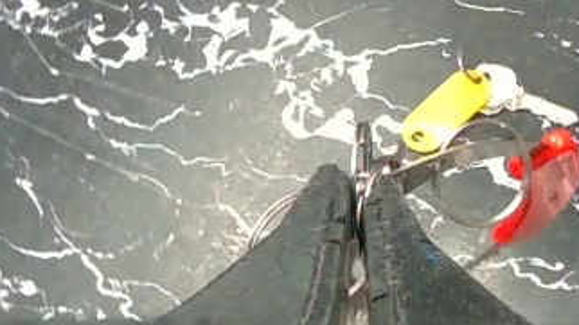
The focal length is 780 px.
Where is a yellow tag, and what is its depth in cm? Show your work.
Location: (459, 97)
Opposite edges: (408, 147), (483, 75)
Size in the image = √((483 − 408)² + (147 − 75)²) = 104 px
Real size ≈ 4.9 cm
Distance = focal length × real size ÷ size in the image = 780 × 4.9 ÷ 104 = 36.8 cm
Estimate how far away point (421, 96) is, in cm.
37.4
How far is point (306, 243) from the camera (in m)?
0.101
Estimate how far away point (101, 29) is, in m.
0.434
